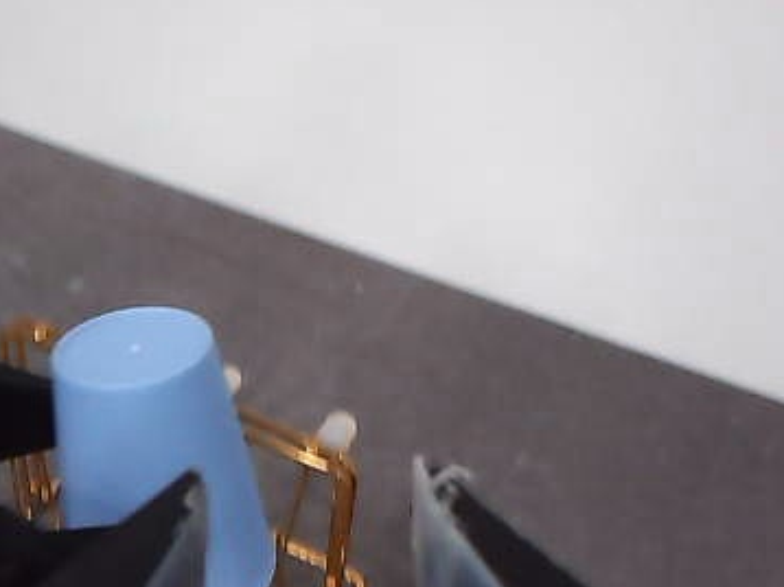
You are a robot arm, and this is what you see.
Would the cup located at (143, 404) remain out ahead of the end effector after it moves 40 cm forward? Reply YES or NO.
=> NO.
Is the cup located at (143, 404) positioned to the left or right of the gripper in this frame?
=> Left.
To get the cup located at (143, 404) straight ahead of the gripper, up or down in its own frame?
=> Down.
